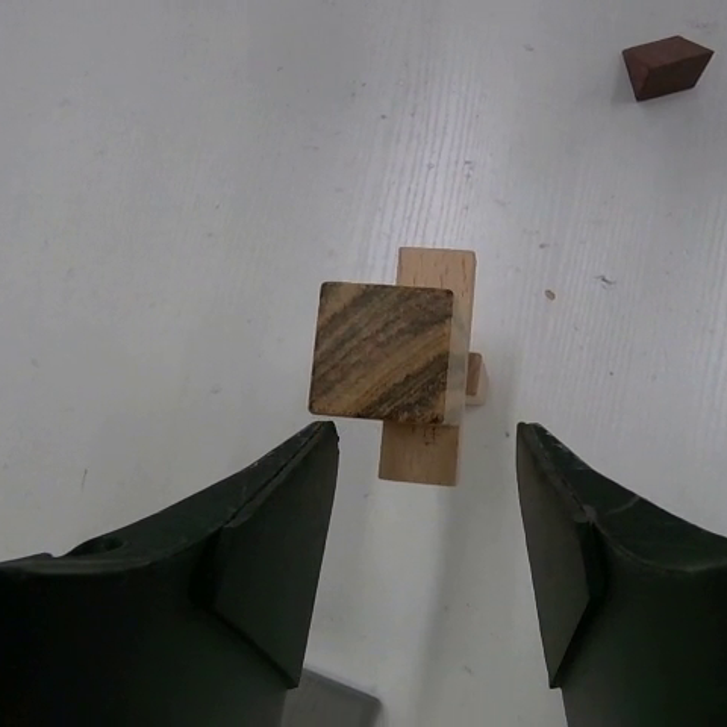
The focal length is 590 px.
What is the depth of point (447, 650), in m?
0.275
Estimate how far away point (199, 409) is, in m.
0.297
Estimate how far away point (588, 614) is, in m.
0.076
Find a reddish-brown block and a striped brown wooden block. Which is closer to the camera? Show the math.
Reddish-brown block: pixel (664, 67), depth ~ 27.1 cm
Striped brown wooden block: pixel (385, 367), depth ~ 12.6 cm
Compare the depths: 12.6 < 27.1
Closer to the camera: striped brown wooden block
